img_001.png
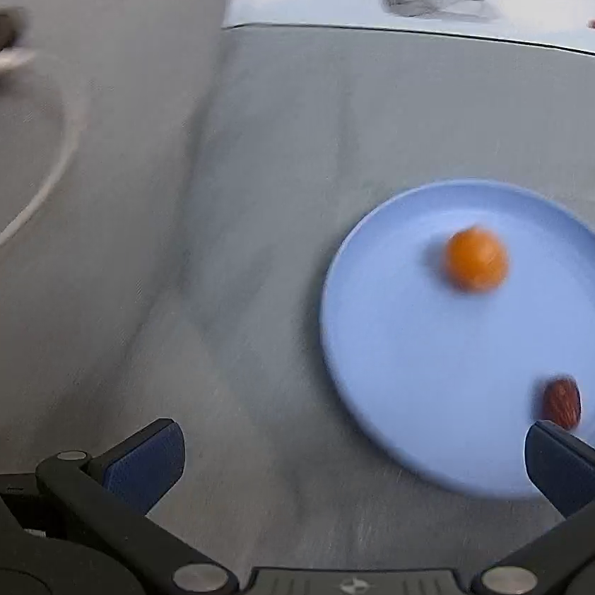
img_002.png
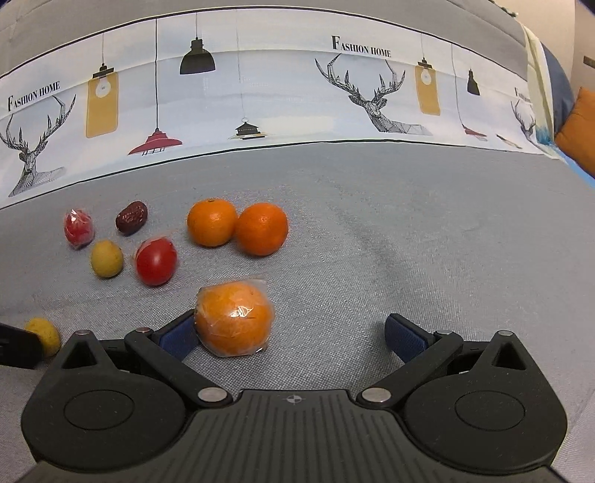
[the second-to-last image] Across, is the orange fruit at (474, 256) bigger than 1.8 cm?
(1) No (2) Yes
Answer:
(2)
